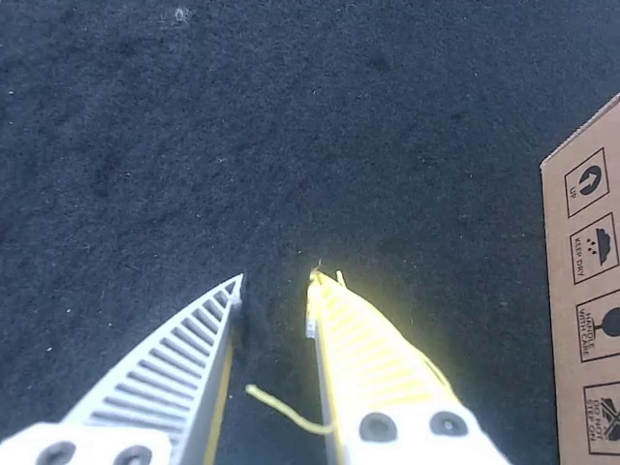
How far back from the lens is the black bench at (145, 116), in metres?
0.205 m
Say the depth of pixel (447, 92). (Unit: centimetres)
24.2 cm
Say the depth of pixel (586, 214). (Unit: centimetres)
18.9 cm
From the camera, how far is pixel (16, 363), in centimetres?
15.4 cm
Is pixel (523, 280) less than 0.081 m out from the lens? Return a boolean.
False
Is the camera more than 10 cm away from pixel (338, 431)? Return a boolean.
False
